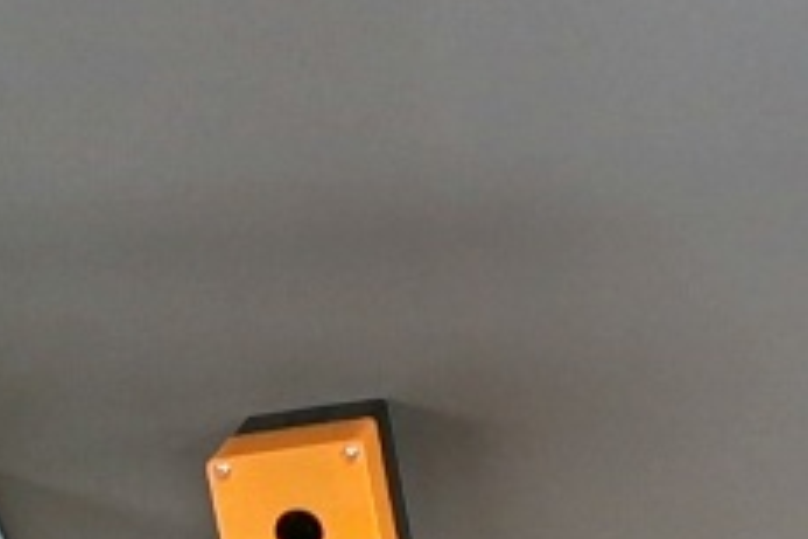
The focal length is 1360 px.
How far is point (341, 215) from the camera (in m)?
0.655
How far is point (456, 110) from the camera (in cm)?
64.7
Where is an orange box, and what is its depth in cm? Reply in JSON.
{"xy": [306, 495], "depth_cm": 60.6}
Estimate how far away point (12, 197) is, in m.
0.658
